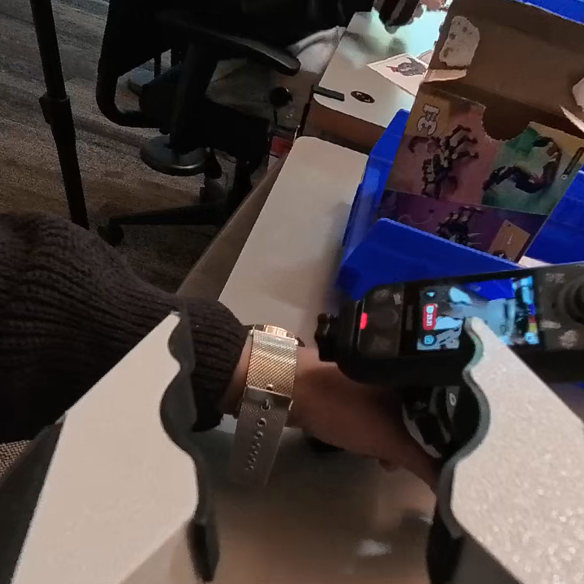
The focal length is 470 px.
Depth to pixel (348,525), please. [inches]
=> 10.3
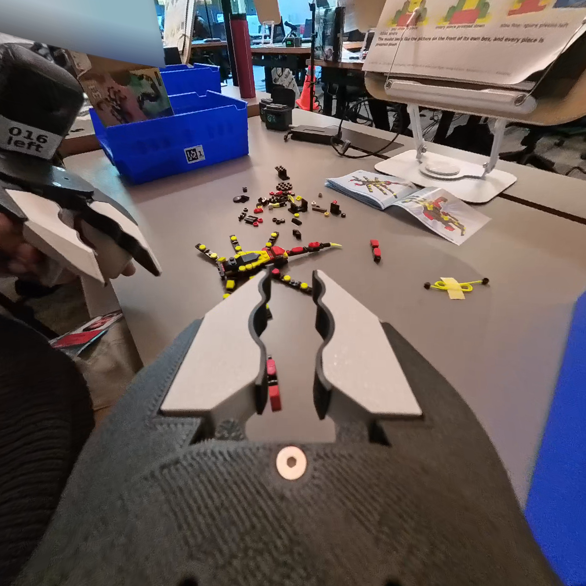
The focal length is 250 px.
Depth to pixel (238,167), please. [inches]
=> 21.8
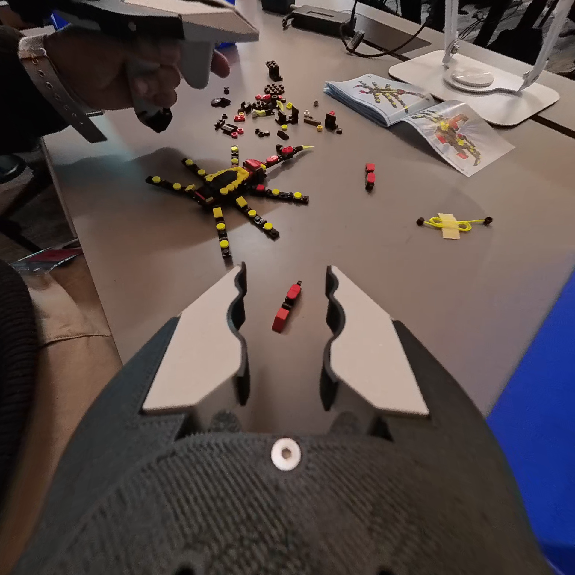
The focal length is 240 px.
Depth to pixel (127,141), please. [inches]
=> 12.4
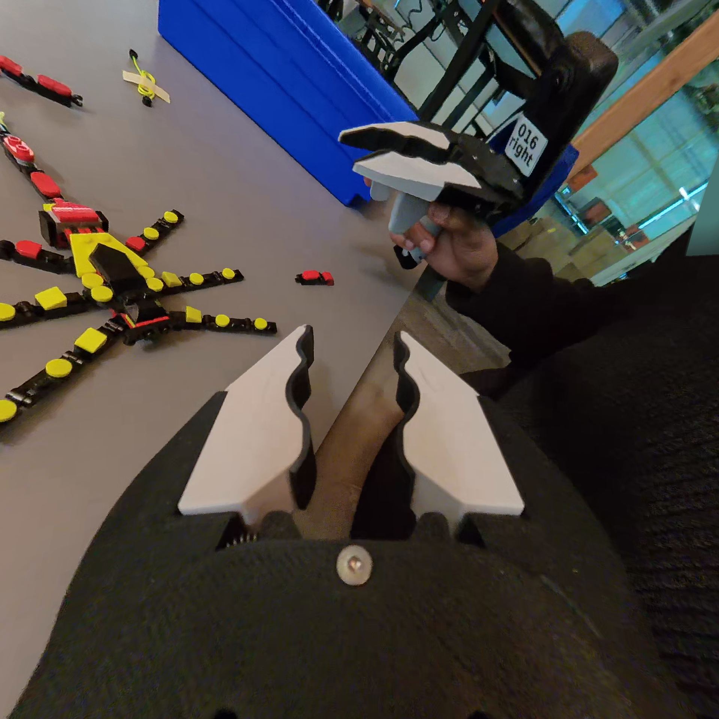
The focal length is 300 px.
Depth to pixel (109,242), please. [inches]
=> 6.3
